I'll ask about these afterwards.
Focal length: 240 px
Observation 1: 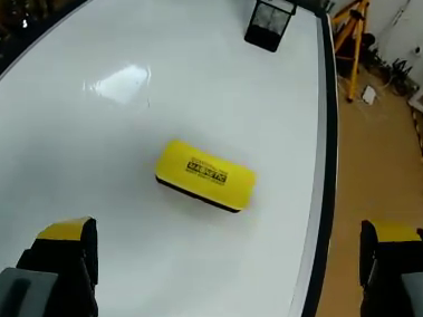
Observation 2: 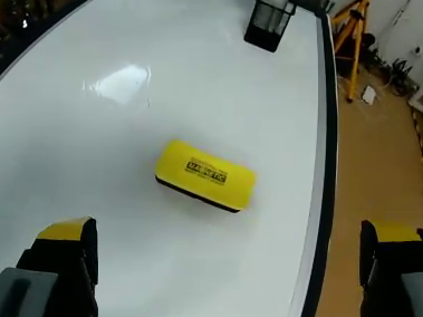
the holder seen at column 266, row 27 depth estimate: 40.1cm
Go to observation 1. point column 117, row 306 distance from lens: 20.4cm
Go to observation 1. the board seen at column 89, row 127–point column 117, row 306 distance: 22.7cm
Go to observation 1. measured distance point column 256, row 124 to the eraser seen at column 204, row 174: 12.3cm
